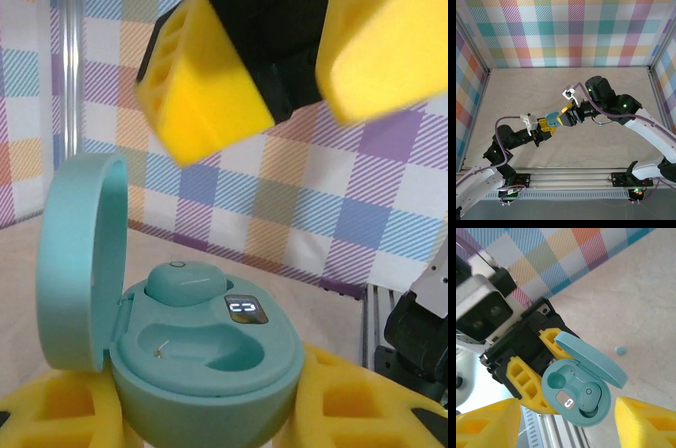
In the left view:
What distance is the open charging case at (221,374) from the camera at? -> The camera is 6.1 cm from the open charging case at (221,374).
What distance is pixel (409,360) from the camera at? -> The camera is 43.4 cm from pixel (409,360).
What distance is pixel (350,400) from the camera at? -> The camera is 6.8 cm from pixel (350,400).
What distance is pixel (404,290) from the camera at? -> The camera is 75.8 cm from pixel (404,290).
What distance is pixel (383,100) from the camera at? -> The camera is 7.8 cm from pixel (383,100).
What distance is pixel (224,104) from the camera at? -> The camera is 12.8 cm from pixel (224,104).
